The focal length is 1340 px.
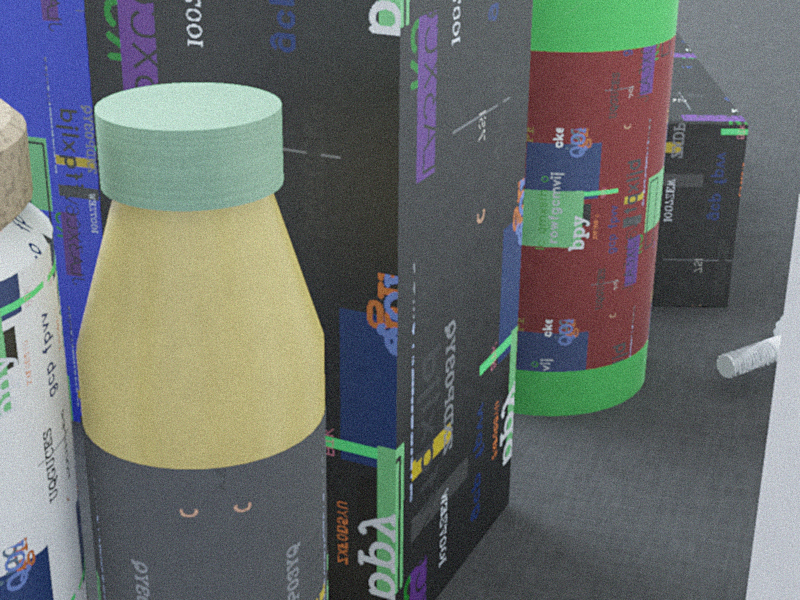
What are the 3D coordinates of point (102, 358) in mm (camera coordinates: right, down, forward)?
(-49, 10, 220)

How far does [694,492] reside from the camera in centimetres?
37.2

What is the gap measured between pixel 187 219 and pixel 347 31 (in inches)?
2.40

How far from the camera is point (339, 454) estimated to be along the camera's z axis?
29.1 centimetres

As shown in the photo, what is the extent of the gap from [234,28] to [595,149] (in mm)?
146

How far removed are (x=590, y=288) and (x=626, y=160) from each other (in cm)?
3.9

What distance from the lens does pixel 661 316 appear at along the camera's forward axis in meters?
0.483

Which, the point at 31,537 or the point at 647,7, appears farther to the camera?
the point at 647,7

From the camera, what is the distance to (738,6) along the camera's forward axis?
3.375 ft

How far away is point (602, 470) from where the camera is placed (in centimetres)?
38.2

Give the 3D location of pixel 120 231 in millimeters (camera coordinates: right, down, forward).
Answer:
(-45, -11, 217)

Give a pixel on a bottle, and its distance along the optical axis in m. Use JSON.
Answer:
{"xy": [201, 358], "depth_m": 0.215}

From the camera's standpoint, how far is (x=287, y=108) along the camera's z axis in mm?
265

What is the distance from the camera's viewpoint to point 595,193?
0.386m

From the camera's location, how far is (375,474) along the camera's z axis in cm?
28.8

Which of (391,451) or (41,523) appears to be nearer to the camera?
(41,523)

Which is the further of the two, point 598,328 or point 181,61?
point 598,328

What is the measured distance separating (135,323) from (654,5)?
211 millimetres
